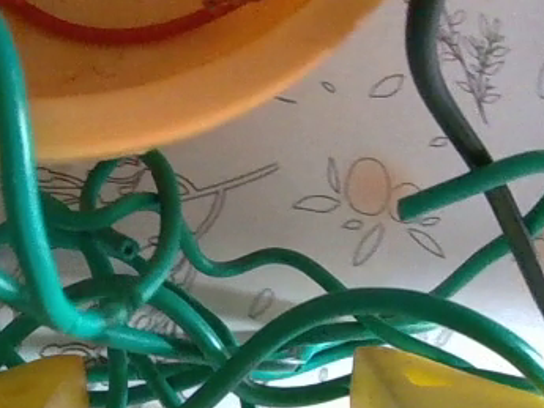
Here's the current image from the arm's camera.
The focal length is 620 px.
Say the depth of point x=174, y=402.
About 11.2 cm
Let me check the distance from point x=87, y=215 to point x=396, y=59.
About 8.2 cm
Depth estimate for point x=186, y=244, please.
About 12.2 cm
